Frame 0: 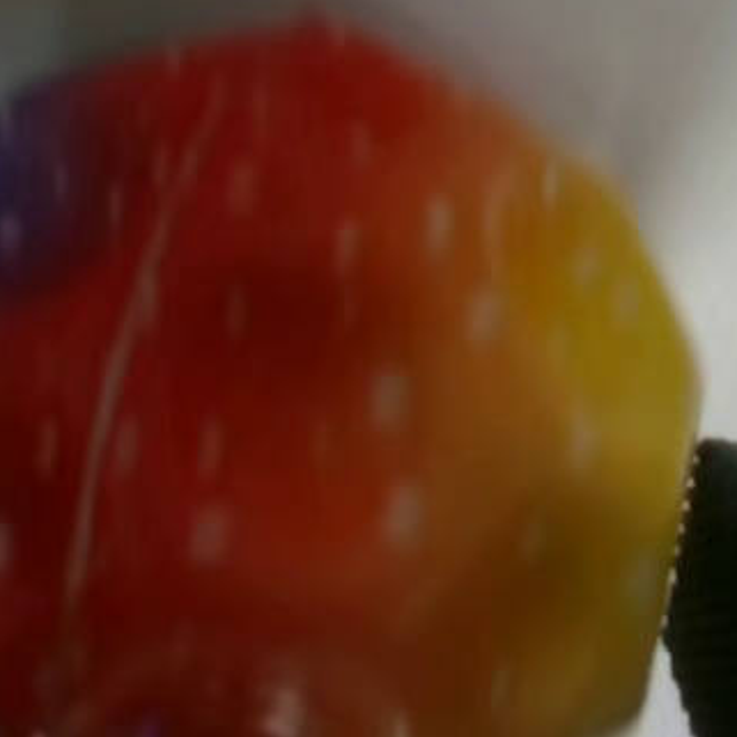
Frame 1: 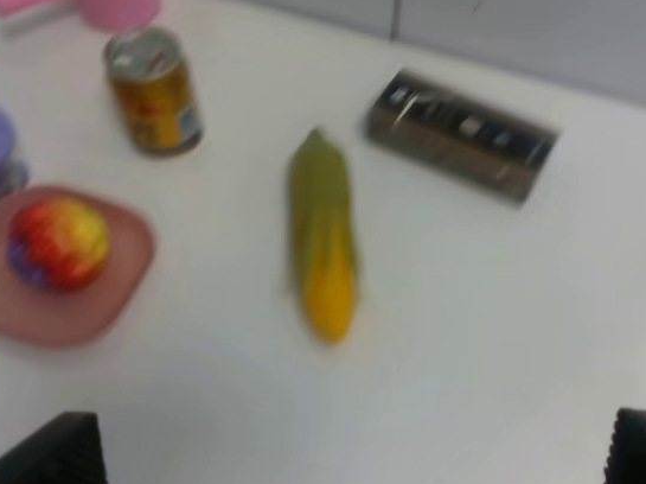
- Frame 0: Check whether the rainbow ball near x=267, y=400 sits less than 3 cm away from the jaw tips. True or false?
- false
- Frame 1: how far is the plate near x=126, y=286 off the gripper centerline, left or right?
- left by 16.0 cm
